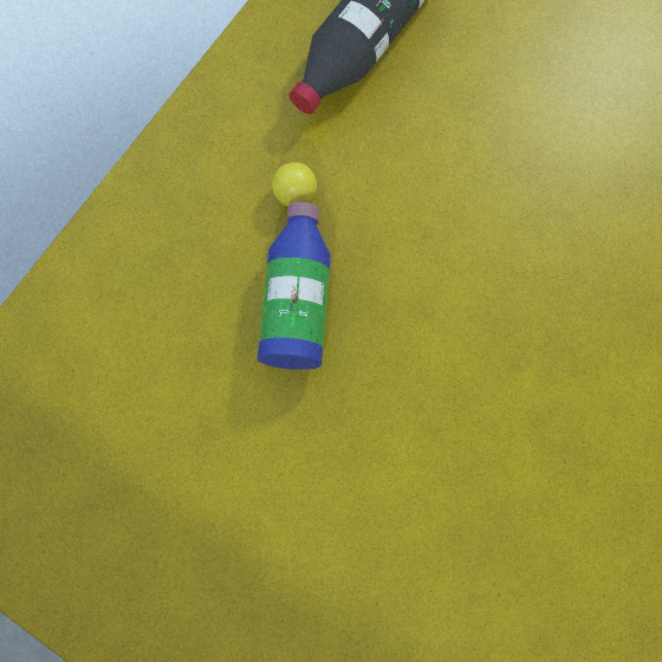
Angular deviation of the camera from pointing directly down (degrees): 15
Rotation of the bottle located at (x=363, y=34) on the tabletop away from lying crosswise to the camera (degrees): 55
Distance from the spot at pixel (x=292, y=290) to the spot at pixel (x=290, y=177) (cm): 11.7
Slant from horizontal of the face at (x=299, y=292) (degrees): 11
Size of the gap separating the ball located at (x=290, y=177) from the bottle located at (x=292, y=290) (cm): 0.6
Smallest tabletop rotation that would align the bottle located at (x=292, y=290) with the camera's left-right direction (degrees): 86
